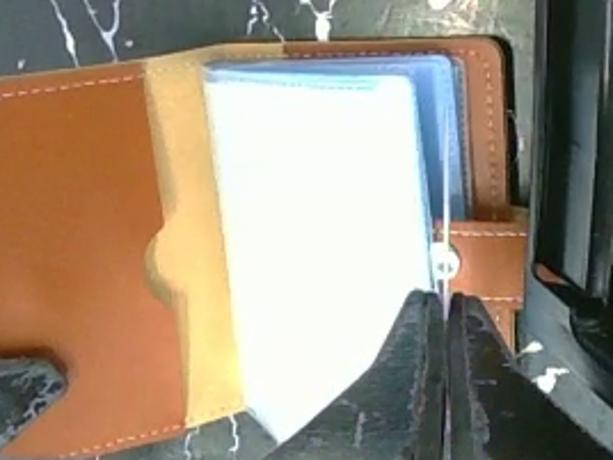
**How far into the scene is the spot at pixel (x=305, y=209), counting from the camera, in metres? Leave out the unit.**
0.215

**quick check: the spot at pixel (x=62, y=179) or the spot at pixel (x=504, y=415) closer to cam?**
spot at pixel (x=504, y=415)

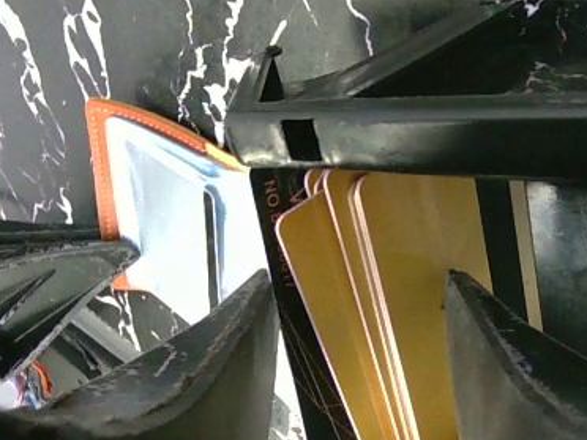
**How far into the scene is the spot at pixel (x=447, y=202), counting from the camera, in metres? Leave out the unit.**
0.140

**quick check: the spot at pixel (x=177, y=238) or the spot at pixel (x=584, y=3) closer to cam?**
spot at pixel (x=584, y=3)

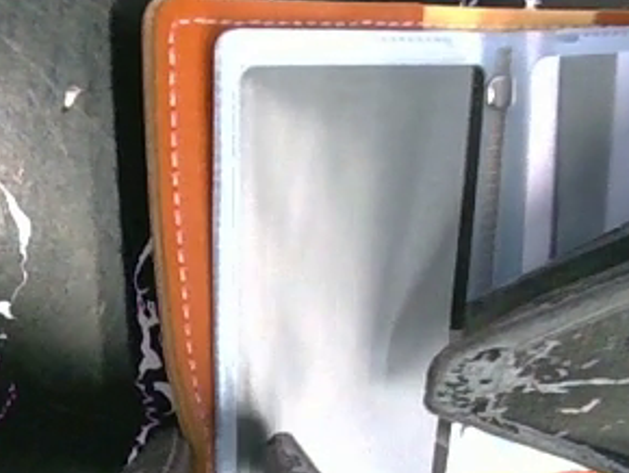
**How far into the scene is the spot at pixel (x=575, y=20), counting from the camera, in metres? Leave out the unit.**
0.183

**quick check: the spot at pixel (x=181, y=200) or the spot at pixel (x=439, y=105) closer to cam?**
spot at pixel (x=181, y=200)

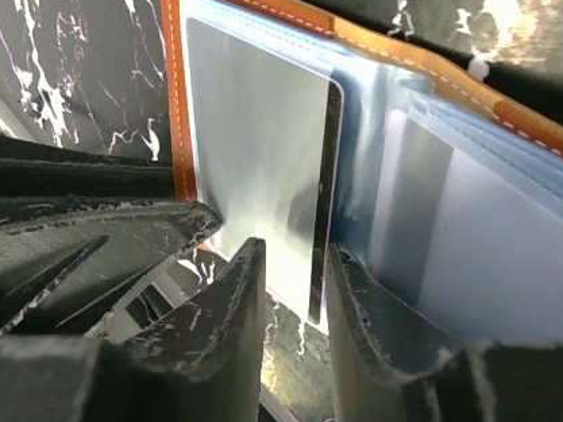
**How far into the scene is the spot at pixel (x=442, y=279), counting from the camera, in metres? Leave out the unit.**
0.114

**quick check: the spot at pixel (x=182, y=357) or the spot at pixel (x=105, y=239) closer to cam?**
spot at pixel (x=182, y=357)

